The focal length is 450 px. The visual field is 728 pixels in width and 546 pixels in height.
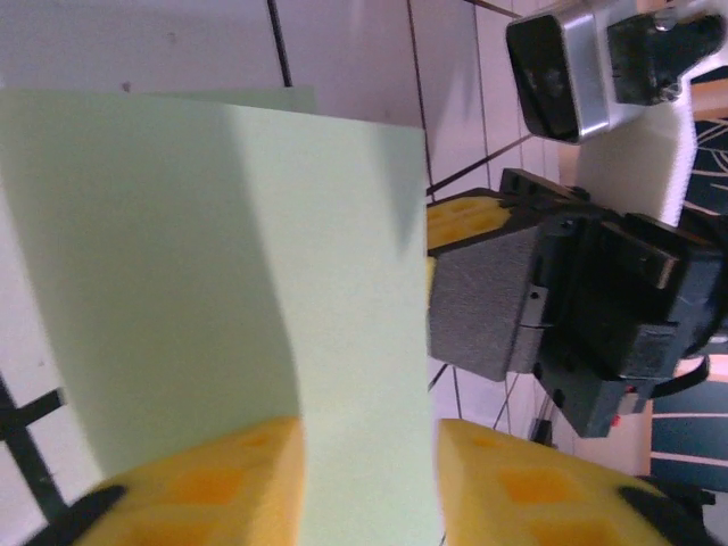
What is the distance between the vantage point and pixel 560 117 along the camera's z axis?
149 mm

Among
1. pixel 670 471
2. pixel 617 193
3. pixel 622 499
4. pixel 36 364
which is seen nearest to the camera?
pixel 622 499

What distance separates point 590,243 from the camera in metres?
0.146

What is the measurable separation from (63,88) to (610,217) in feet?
0.519

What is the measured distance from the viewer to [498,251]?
14.0cm

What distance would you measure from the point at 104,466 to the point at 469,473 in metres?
0.079

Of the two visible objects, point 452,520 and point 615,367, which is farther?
point 615,367

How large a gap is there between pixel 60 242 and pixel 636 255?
149 mm

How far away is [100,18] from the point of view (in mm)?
93

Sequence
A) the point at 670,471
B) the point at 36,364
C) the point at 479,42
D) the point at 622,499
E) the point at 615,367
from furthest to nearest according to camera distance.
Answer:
the point at 670,471, the point at 479,42, the point at 615,367, the point at 36,364, the point at 622,499

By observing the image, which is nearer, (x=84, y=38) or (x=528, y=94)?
(x=84, y=38)

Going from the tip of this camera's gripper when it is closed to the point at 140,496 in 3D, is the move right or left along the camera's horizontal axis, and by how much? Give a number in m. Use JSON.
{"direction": "left", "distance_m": 0.032}

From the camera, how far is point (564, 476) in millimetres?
67

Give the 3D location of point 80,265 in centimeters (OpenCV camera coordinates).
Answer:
(-5.7, -0.2, 9.1)

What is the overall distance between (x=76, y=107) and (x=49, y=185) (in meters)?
0.017

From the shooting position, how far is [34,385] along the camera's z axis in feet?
0.281

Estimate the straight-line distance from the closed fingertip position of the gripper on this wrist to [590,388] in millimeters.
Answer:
85

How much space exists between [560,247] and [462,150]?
14.3 cm

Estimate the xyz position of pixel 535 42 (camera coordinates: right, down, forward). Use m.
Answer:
(0.056, -0.076, 0.145)

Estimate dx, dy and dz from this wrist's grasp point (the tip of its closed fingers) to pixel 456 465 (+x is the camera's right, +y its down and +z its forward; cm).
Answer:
(1.4, -0.4, -2.2)

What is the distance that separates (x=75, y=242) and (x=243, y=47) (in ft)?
0.238

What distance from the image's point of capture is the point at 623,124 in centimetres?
15.1

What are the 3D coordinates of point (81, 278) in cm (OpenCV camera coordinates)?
(-5.7, 0.0, 9.1)

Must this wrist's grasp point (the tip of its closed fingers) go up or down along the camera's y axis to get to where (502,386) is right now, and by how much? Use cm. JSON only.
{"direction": "down", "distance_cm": 5.6}

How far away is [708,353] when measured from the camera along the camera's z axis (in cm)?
16.0

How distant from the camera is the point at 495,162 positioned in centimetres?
33.3
